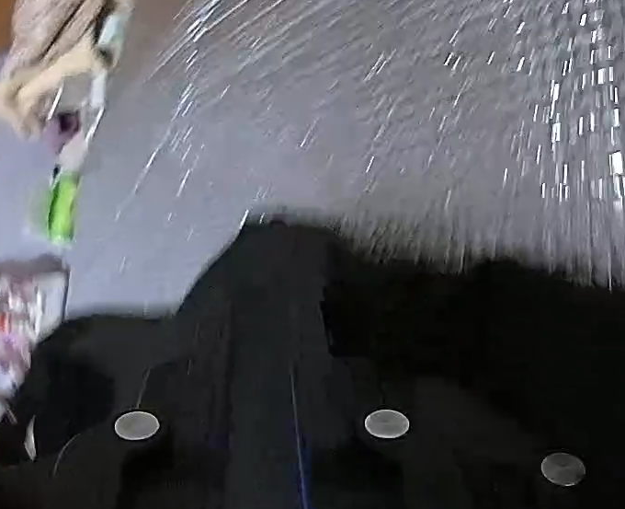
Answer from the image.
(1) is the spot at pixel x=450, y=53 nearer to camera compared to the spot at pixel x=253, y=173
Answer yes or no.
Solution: Yes.
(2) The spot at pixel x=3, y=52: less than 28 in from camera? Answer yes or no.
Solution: No.
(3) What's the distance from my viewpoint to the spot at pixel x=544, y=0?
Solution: The estimated depth of the spot at pixel x=544, y=0 from the camera is 3.8 in.
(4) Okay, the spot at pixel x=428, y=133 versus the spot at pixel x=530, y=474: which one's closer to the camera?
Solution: Measured from the camera, the closer of the spot at pixel x=428, y=133 and the spot at pixel x=530, y=474 is the spot at pixel x=530, y=474.
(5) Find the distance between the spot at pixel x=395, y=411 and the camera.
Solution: The spot at pixel x=395, y=411 is at a depth of 3.2 in.
